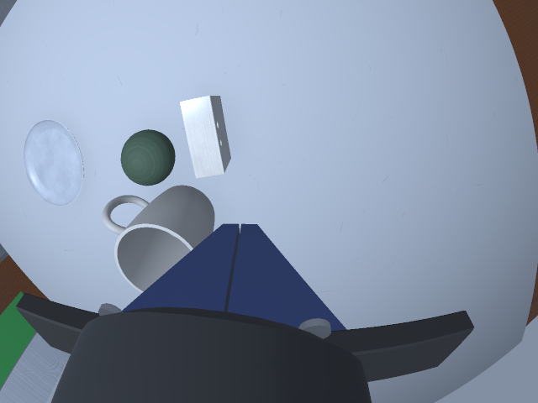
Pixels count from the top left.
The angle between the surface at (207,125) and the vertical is 90 degrees.
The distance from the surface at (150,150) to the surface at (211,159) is 3 inches.
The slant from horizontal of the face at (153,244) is 87 degrees.
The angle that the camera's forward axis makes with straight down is 23 degrees.
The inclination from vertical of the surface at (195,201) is 3 degrees.
